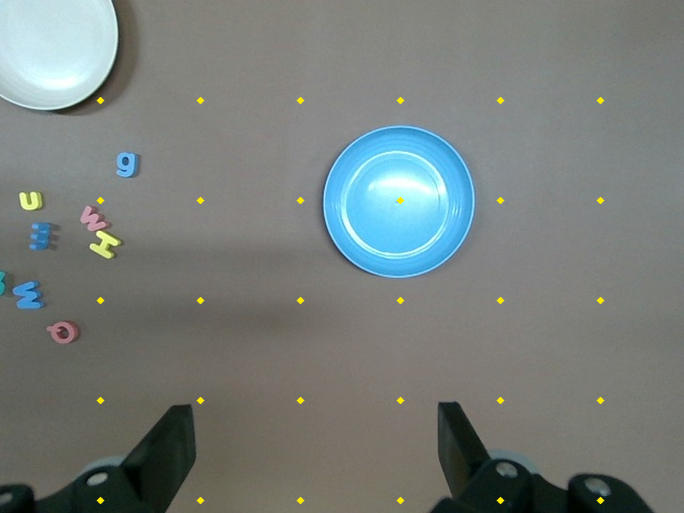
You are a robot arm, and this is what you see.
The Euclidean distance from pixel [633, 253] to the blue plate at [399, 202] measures 33.7 centimetres.
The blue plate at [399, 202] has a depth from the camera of 56.0 centimetres.
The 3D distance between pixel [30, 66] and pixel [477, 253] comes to 64.0 centimetres.
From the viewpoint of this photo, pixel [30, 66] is 53.2 centimetres away.
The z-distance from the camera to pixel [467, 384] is 59.6 centimetres.
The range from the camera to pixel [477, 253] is 57.2 centimetres.
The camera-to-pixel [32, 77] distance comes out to 53.4 centimetres.
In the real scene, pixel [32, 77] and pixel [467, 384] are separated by 72.1 centimetres, point to point.
